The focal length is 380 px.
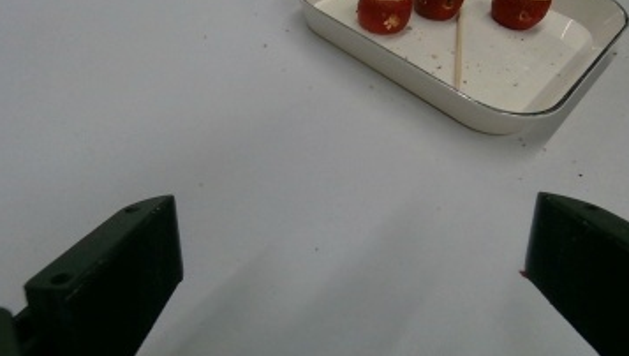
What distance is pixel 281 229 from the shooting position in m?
0.137

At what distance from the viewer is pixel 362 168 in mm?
157

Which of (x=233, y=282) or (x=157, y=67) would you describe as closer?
(x=233, y=282)

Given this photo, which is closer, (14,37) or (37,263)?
(37,263)

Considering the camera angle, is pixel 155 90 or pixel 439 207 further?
pixel 155 90

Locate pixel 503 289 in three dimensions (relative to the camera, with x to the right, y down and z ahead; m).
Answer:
(0.064, 0.038, 0.129)

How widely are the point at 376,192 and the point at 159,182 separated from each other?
83 mm

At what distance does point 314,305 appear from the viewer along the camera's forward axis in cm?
12.0

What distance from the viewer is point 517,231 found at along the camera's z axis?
14.4 centimetres

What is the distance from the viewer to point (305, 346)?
113 millimetres

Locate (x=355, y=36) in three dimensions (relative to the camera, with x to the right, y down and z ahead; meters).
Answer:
(0.019, -0.068, 0.184)

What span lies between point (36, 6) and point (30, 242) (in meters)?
0.153

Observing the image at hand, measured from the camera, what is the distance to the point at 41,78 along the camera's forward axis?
0.175 meters

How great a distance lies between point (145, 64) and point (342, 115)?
100 mm

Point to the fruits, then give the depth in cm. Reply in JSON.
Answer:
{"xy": [384, 7], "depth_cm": 19.9}

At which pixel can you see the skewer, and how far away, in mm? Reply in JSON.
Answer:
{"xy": [458, 36], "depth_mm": 215}

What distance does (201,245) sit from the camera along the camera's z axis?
0.427 ft

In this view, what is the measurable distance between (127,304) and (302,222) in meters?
0.076

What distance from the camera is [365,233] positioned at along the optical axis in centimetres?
13.8
